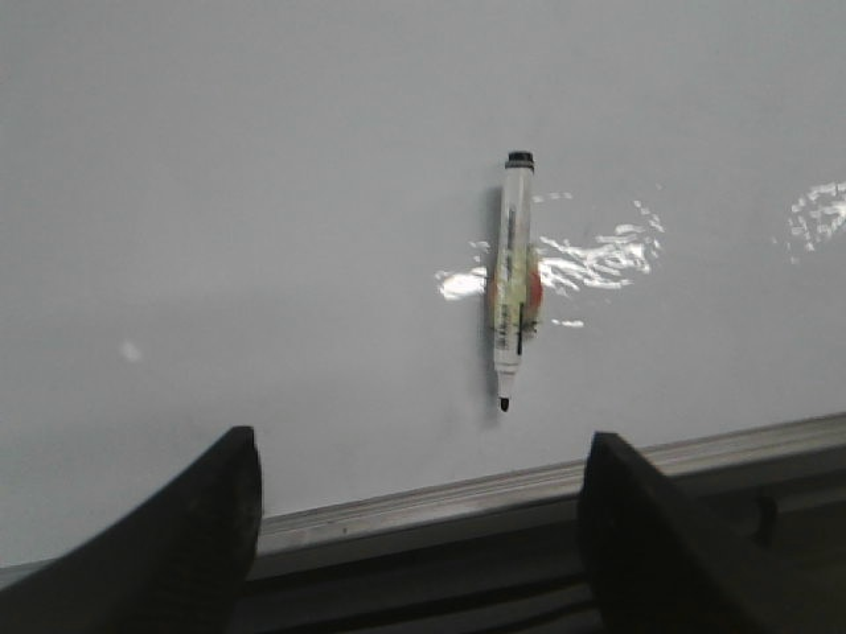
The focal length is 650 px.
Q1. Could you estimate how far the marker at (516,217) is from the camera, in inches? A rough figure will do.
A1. 13in

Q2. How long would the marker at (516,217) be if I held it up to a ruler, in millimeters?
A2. 133mm

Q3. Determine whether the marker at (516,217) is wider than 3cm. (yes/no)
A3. no

